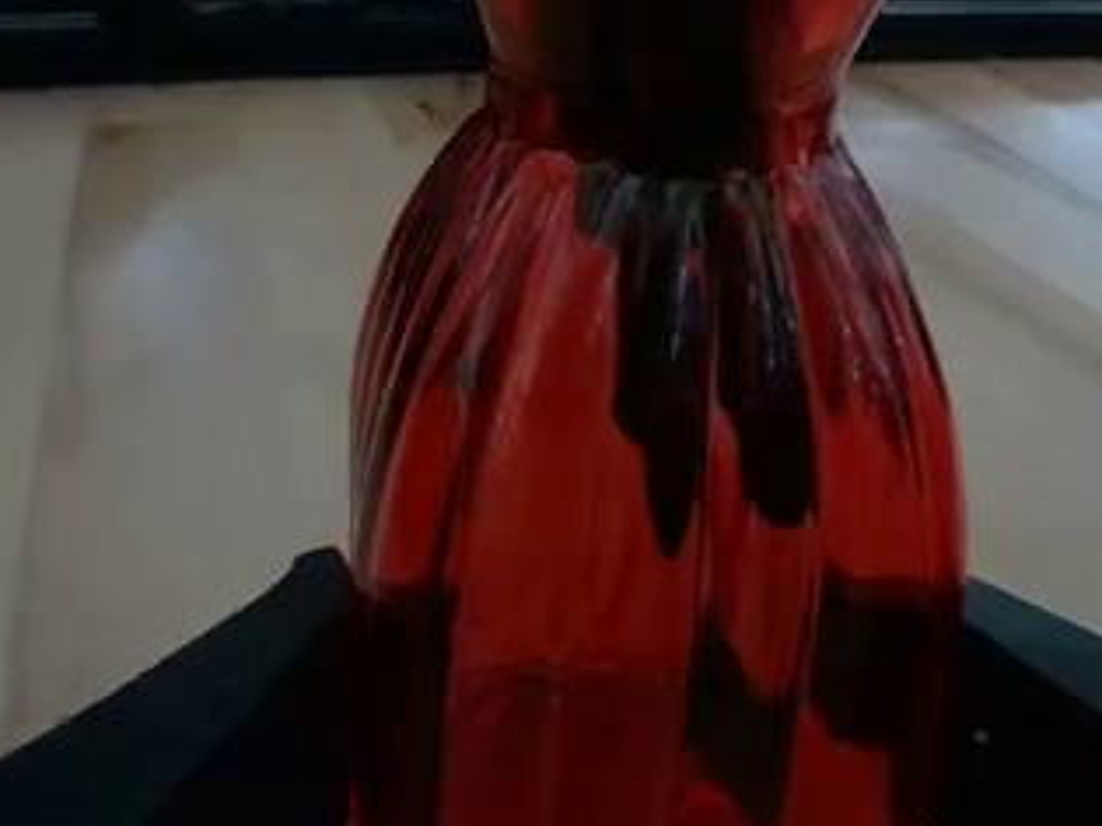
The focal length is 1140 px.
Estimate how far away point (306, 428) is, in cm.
19.8
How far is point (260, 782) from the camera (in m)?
0.074
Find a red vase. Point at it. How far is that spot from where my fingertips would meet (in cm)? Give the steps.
Where the fingertips would meet: pixel (639, 601), depth ≈ 10.9 cm
Red vase: pixel (662, 474), depth ≈ 8.0 cm
Forward = object depth - fingertip depth = 8.0 - 10.9 = -2.9 cm
Right of the fingertips ≈ -0.1 cm
Down from the fingertips ≈ -1.4 cm
Distance = √(forward² + right² + down²) = √((-2.9)² + (-0.1)² + (-1.4)²) = 3.2 cm
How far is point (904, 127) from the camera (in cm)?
36.4
